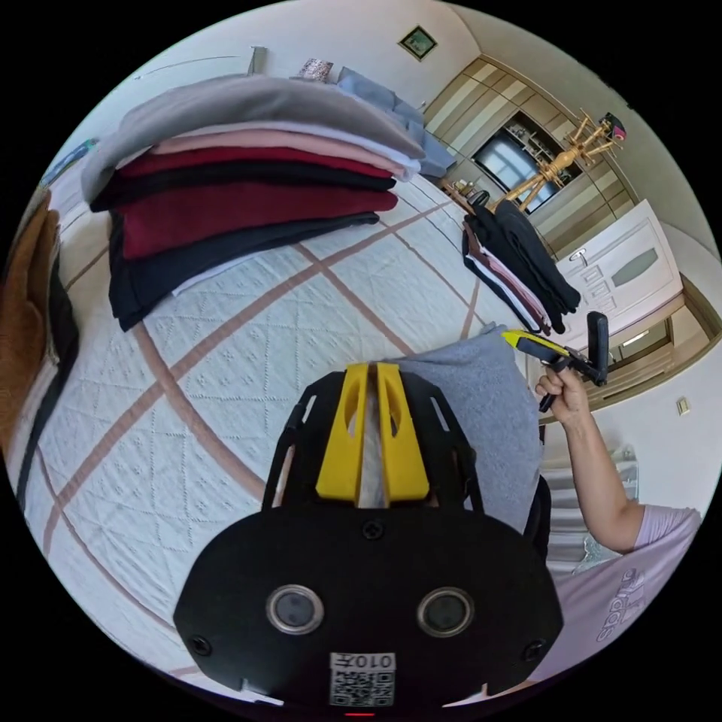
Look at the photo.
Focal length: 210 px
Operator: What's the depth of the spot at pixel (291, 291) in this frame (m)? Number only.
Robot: 0.208
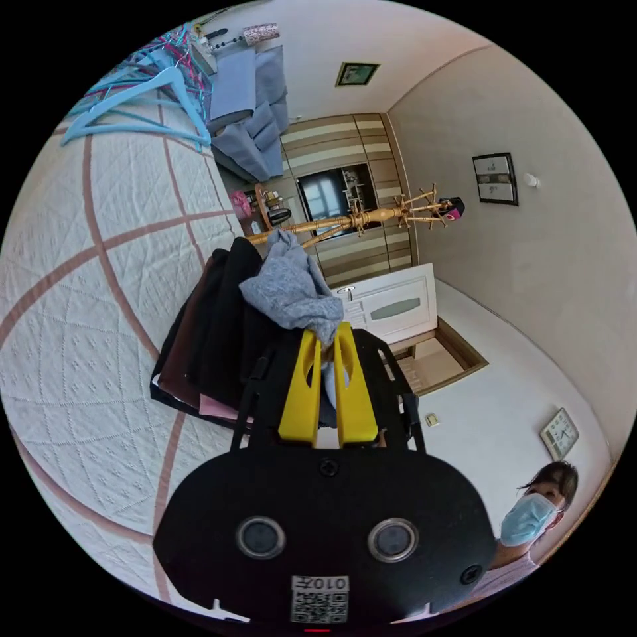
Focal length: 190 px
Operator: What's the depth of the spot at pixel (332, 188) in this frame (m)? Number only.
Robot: 3.296
